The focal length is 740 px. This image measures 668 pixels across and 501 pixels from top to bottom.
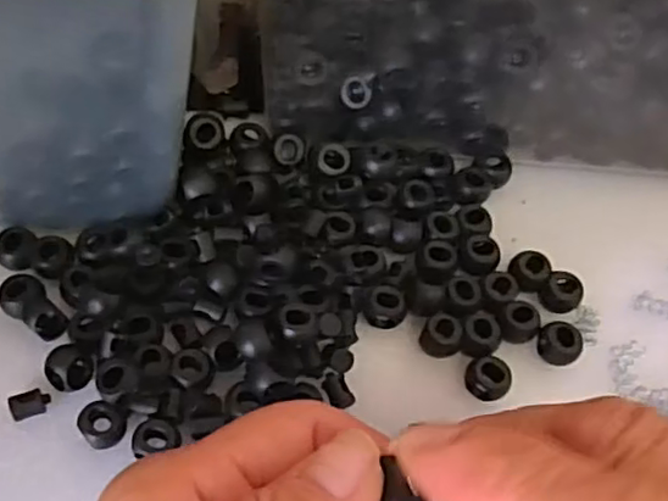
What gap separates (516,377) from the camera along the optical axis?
33.0 cm

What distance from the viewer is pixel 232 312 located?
12.60 inches

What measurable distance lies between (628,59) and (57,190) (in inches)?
10.28

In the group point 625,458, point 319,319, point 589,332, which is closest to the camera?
point 625,458

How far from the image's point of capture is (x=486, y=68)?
35.4 centimetres

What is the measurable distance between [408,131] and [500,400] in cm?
14.9

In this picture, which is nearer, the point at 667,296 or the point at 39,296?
the point at 39,296

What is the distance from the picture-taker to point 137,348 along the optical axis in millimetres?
302

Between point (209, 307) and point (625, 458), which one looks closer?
point (625, 458)

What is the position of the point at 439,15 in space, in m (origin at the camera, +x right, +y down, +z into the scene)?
(0.047, -0.107, 0.362)

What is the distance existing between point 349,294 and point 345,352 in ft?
0.103

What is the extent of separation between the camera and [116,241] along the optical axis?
319mm

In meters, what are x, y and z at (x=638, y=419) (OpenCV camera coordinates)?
(0.050, 0.028, 0.124)

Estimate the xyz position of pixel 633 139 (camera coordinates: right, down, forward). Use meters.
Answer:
(0.147, -0.053, 0.390)

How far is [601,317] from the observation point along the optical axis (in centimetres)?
35.0

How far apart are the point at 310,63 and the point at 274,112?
0.031m

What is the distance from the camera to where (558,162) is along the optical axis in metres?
0.408

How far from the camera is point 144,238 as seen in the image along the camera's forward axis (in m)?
0.326

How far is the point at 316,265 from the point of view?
323 millimetres

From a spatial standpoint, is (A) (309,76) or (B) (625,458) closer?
(B) (625,458)

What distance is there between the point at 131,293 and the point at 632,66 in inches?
9.76

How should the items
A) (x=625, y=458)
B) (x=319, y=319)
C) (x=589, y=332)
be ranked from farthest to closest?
(x=589, y=332) > (x=319, y=319) > (x=625, y=458)

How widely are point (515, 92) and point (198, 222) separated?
160 millimetres
